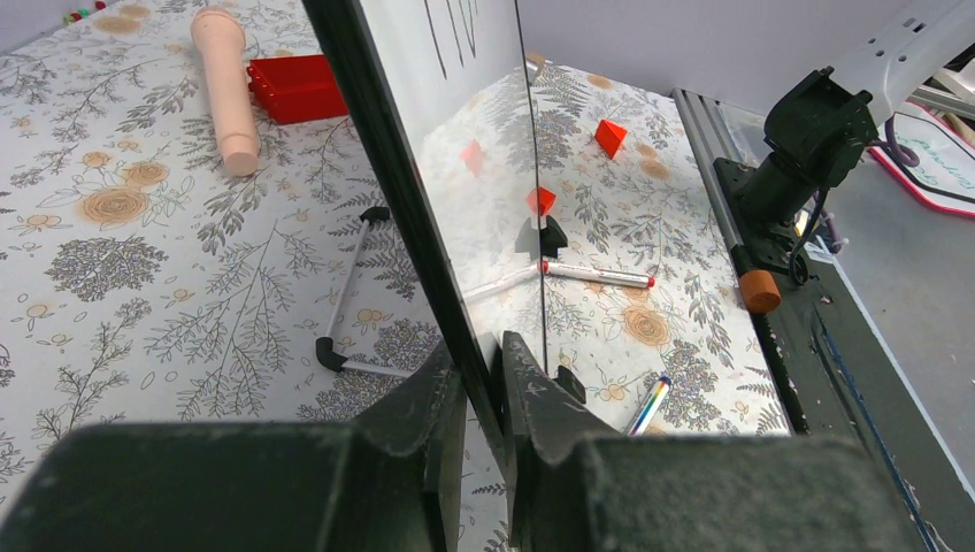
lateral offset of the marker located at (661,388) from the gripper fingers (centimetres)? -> right: 13
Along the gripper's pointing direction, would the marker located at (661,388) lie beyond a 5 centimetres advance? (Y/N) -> Y
